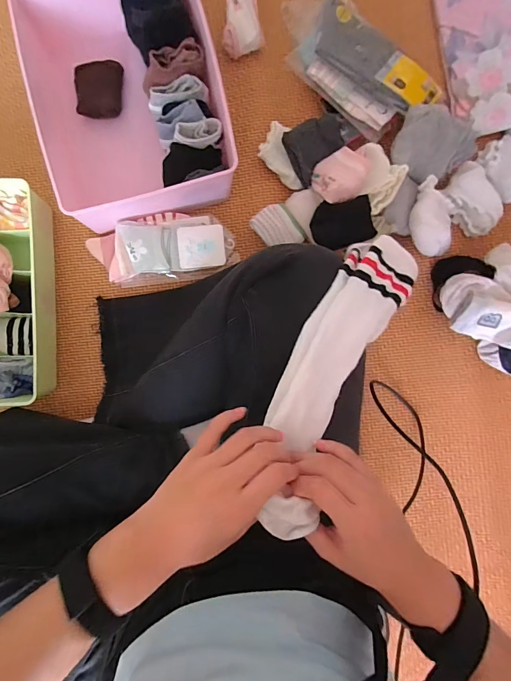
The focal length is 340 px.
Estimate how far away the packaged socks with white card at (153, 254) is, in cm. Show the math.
Opposite edges: (91, 255), (233, 237)
Real span ≈ 21.5 cm
Span in the image = √((233 - 91)² + (255 - 237)²) = 143 px
Depth = focal length · real span / span in the image = 340 · 21.5 / 143 = 51.1 cm
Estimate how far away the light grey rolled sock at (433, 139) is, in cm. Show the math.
Opposite edges: (390, 147), (476, 147)
Real span ≈ 11.8 cm
Span in the image = 476 - 390 = 86 px
Depth = focal length · real span / span in the image = 340 · 11.8 / 86 = 46.7 cm
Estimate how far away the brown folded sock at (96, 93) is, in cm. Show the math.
Opposite edges: (98, 60), (98, 119)
Real span ≈ 9.1 cm
Span in the image = 119 - 60 = 59 px
Depth = focal length · real span / span in the image = 340 · 9.1 / 59 = 52.4 cm
